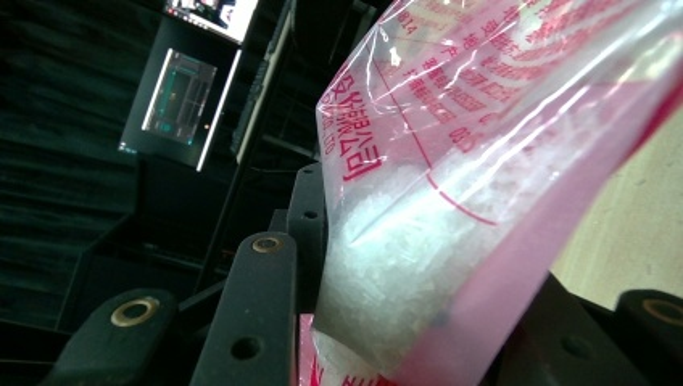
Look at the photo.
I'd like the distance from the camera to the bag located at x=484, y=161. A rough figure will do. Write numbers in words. six centimetres
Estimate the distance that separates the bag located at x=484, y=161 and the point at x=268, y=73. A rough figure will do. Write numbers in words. one hundred twenty-seven centimetres
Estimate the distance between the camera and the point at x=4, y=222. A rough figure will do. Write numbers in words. one hundred sixty centimetres
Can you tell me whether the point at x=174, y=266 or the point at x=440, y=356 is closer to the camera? the point at x=440, y=356
